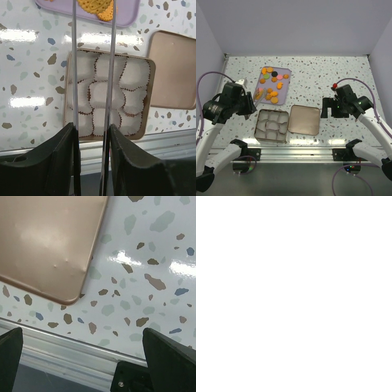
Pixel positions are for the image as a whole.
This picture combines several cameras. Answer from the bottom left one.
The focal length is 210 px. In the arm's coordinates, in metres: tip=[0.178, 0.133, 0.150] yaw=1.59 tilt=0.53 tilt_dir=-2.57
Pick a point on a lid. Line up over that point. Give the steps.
Lid: at (31, 230)
Where the gripper would land: (115, 278)
Gap right in the picture ≈ -0.115 m
Gap up in the picture ≈ 0.056 m
Picture right, in the arm's axes = (cos(yaw), sin(yaw)) = (cos(1.59), sin(1.59)) = (-0.019, 1.000)
Picture up, in the arm's axes = (-sin(yaw), cos(yaw)) = (-1.000, -0.019)
Move = gap right × picture right + gap up × picture up = -0.115 × (-0.019, 1.000) + 0.056 × (-1.000, -0.019) = (-0.054, -0.116) m
Goal = tip + move = (0.178, 0.133) + (-0.054, -0.116) = (0.124, 0.017) m
Distance to move = √((-0.054)² + (-0.116)²) = 0.128 m
Lined up before moving (within 0.02 m)? 0.128 ≥ 0.02, so no
